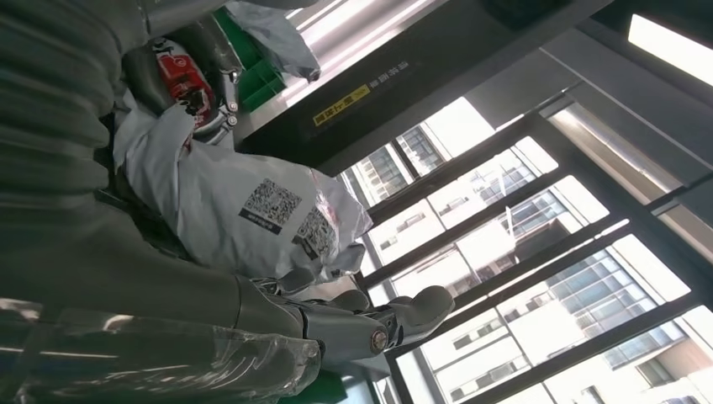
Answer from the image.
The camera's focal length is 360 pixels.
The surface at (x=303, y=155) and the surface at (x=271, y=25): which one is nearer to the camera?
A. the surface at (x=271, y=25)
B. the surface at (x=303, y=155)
B
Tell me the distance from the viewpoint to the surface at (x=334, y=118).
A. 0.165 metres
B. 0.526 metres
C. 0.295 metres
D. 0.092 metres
B
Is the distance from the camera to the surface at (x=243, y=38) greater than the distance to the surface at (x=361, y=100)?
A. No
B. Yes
B
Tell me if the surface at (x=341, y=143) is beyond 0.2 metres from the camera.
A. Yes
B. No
A
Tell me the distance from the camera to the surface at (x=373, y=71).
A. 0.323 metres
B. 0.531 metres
B
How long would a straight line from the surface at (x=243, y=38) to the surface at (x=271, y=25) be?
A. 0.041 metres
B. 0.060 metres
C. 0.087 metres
B
